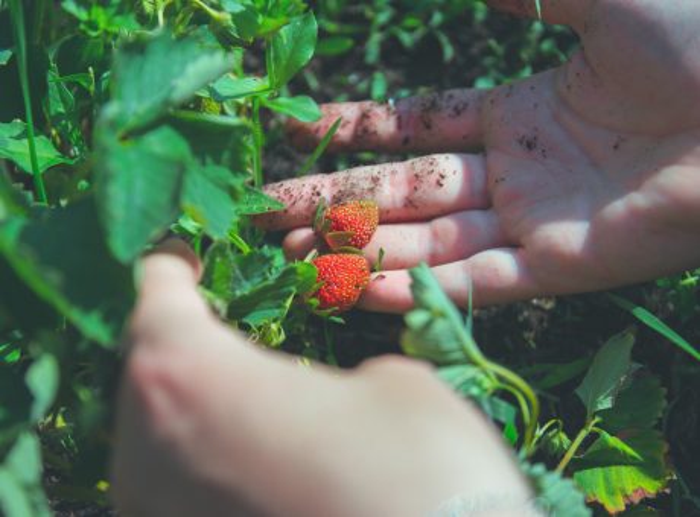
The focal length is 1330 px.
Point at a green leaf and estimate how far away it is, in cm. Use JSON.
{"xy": [140, 187], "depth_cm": 33.5}
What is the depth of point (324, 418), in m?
0.313
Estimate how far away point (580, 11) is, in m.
0.492
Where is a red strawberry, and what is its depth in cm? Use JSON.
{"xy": [347, 224], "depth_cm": 47.7}
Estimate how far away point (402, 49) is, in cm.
60.2
